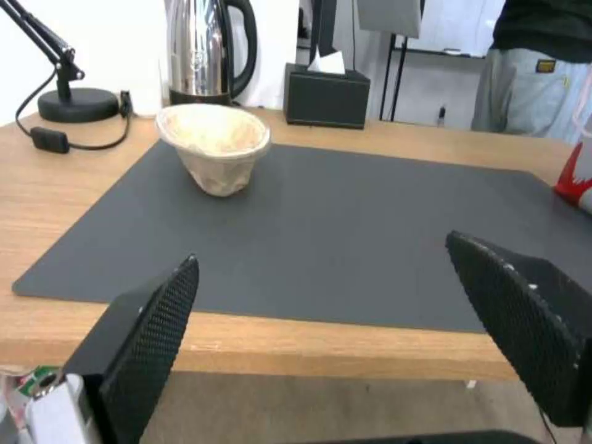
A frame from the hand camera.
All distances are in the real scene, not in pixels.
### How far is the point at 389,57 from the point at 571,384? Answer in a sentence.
A straight line from the point at 389,57 to the point at 571,384 would be 259.8 cm long.

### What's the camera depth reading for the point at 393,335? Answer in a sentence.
In camera coordinates, the point at 393,335 has a depth of 26.0 cm.

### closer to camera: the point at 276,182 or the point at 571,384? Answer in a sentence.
Comparing the point at 276,182 with the point at 571,384, the nearer to the camera is the point at 571,384.

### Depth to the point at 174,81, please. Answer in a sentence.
In this image, the depth of the point at 174,81 is roughly 66.7 cm.

